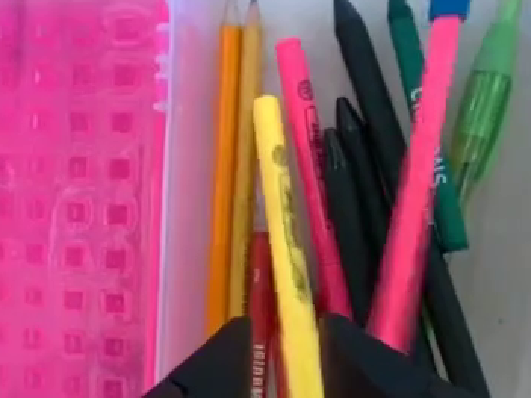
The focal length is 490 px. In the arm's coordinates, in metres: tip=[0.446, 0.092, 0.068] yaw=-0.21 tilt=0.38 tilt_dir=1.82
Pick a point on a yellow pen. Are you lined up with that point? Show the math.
Yellow pen: at (292, 286)
Spot straight below the gripper: (293, 332)
Offset right in the image ≈ 0.000 m
Offset up in the image ≈ 0.011 m
Image right, in the arm's axes = (cos(yaw), sin(yaw)) = (cos(-0.21), sin(-0.21)) = (0.978, -0.208)
Image up, in the arm's axes = (-sin(yaw), cos(yaw)) = (0.208, 0.978)
Move = offset right * image right + offset up * image up = 0.000 * (0.978, -0.208) + 0.011 * (0.208, 0.978) = (0.002, 0.011) m
Goal = tip + move = (0.446, 0.092) + (0.002, 0.011) = (0.448, 0.103) m
Length of the move = sqrt(0.002^2 + 0.011^2) = 0.011 m
Lined up (within 0.02 m)? 0.011 < 0.02, so yes
